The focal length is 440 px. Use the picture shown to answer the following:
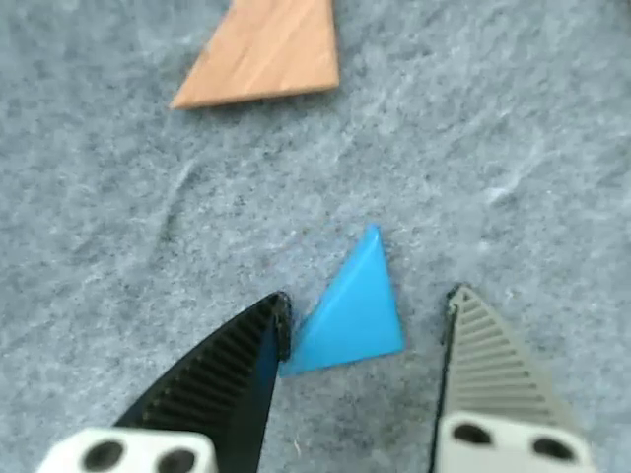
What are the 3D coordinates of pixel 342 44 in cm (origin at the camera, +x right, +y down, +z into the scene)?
(0.5, -3.8, 8.8)

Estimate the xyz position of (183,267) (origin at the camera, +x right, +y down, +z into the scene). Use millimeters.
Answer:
(-32, 7, 110)

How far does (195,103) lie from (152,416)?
59 mm

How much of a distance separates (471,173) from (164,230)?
7.2cm

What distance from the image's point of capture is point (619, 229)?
4.09 inches

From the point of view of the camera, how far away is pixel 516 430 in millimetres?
72

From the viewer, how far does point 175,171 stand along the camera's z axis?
3.92 inches

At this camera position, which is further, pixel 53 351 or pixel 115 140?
pixel 53 351

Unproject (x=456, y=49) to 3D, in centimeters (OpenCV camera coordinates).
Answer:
(2.8, -3.7, 8.8)

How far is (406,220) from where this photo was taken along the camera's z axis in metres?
0.103

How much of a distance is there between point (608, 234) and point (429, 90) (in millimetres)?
56

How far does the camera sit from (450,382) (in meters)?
0.087

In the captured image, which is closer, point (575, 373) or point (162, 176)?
point (162, 176)

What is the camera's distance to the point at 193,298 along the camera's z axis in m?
0.113

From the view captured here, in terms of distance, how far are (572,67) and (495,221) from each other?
3.5 cm

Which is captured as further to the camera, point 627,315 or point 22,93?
point 627,315

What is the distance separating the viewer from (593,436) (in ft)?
0.436

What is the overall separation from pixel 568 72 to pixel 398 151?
3.6 centimetres

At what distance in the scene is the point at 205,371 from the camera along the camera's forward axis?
0.094m

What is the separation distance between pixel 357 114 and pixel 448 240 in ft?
0.120

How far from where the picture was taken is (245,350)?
0.335 feet
